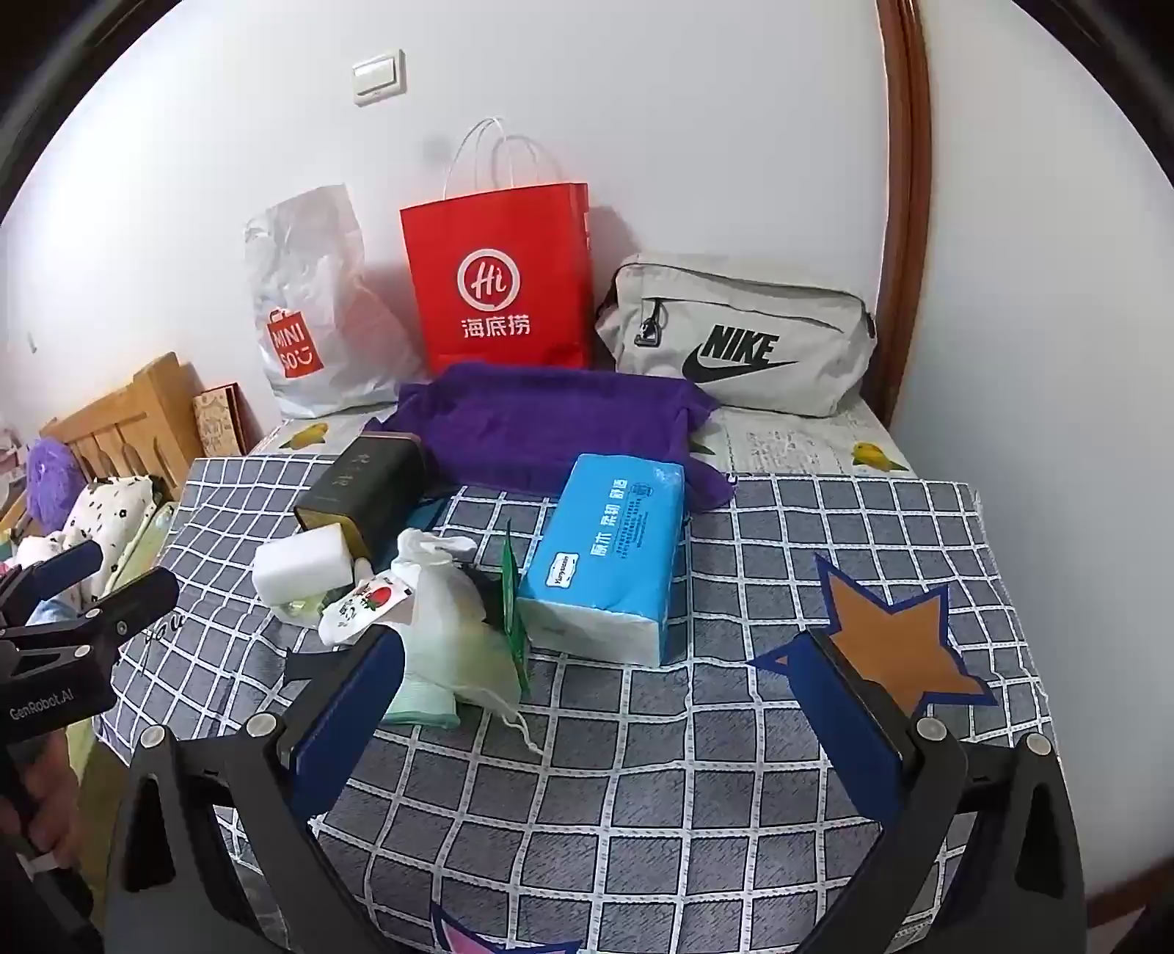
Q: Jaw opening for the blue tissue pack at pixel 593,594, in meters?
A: I'd estimate 0.09 meters.
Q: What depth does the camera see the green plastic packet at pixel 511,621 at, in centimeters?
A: 24 centimeters or so.
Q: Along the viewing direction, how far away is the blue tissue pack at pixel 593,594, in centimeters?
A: Approximately 26 centimeters.
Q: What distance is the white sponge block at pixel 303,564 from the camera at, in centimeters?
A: Maybe 29 centimeters.
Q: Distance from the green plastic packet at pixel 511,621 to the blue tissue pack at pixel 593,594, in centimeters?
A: My estimate is 5 centimeters.
